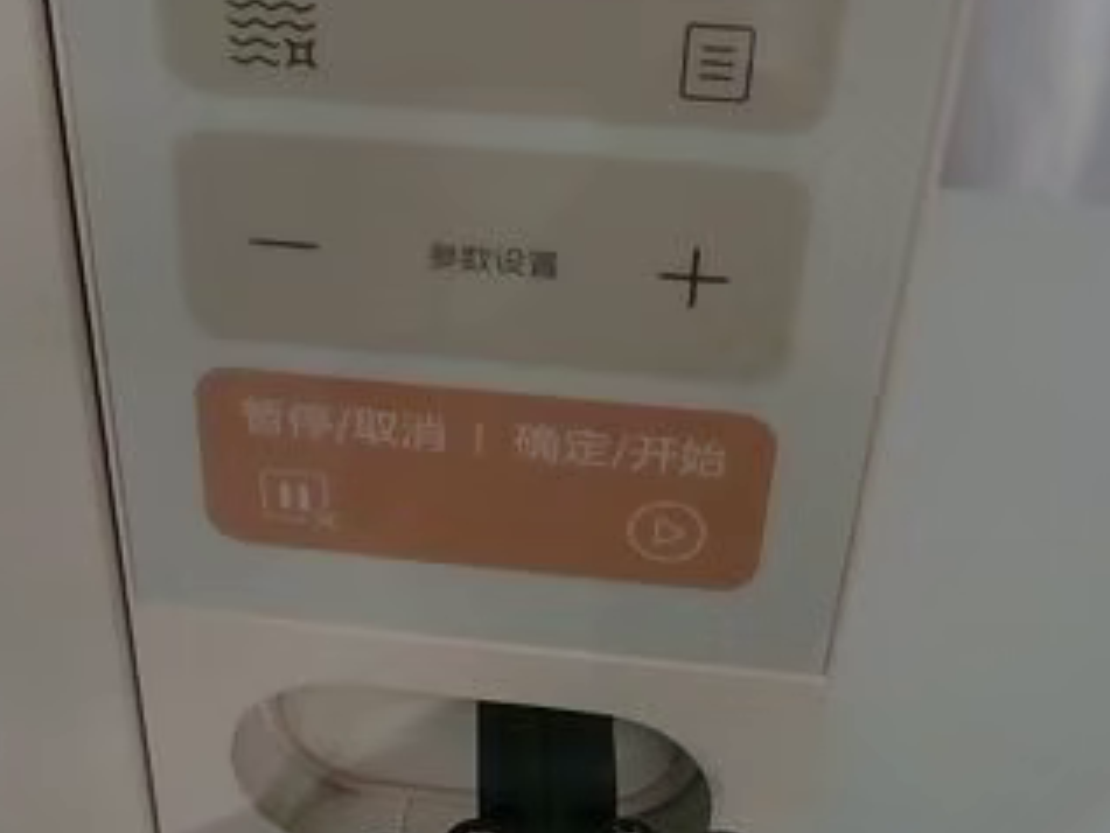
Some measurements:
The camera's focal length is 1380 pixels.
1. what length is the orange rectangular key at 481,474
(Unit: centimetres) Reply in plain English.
The estimate for the length of the orange rectangular key at 481,474 is 5.9 cm.
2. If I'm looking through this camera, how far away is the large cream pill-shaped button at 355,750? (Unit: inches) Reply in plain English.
In this image, the depth of the large cream pill-shaped button at 355,750 is roughly 6.8 in.
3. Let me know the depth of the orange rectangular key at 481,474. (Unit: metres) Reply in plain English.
The orange rectangular key at 481,474 sits 0.143 m from the camera.
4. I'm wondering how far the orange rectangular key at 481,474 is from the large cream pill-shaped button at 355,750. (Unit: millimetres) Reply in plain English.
The distance separating the large cream pill-shaped button at 355,750 and the orange rectangular key at 481,474 is roughly 51 mm.
